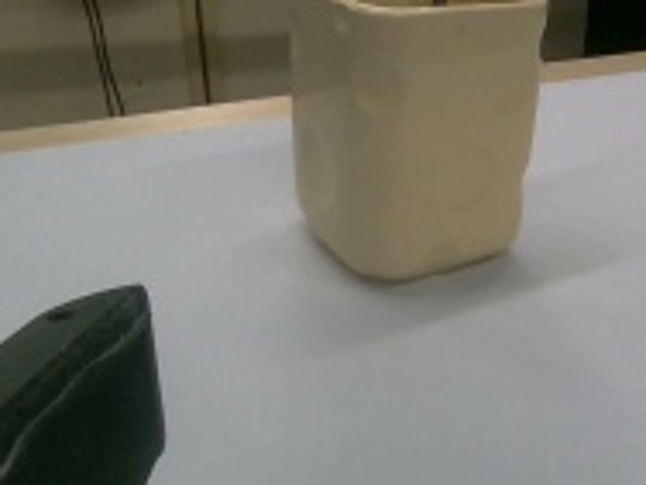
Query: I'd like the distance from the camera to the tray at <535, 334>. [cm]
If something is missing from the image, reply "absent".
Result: absent
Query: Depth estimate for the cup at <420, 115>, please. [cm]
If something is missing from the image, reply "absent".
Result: ~26.1 cm.
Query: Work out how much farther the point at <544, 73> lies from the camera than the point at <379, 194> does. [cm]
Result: ~33.9 cm.
